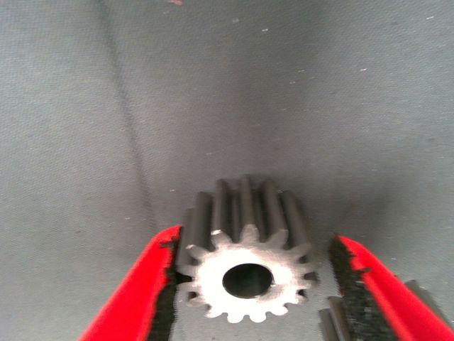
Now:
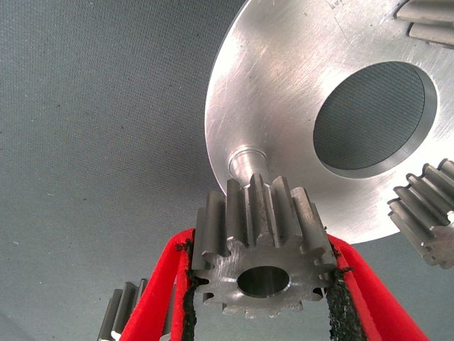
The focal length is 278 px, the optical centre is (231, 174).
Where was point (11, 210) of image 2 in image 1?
[325, 148]
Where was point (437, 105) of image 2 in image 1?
out of view
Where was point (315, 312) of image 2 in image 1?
out of view
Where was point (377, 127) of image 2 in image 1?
out of view
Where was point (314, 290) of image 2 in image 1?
on the gripper
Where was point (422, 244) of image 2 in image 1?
out of view
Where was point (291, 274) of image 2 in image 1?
on the gripper
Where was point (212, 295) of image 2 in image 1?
on the gripper
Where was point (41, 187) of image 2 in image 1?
[393, 120]
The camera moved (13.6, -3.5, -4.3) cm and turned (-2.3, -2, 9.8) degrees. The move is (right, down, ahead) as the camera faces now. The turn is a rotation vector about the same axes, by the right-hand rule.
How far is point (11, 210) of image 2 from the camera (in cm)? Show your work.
Match in image 1: (325, 148)
Lens distortion: small
Without the rotation = (325, 148) rotated by (2.3, 2, -9.8) degrees = (330, 120)
Shift in x = 330 − 11 = 319 px
Pixels from centre = 330 − 231 = 99 px
Depth = (focal length × move right − pixels from centre × move ahead) ÷ shift = (278 × 13.6 − 99 × (-4.3)) ÷ 319 = (3780.8 − (-425.7)) ÷ 319 = 4206.5 ÷ 319 = 13.2 cm
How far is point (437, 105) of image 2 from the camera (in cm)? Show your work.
Match in image 1: out of view, so can't triangulate
Depth by eye ≈ 11.3 cm
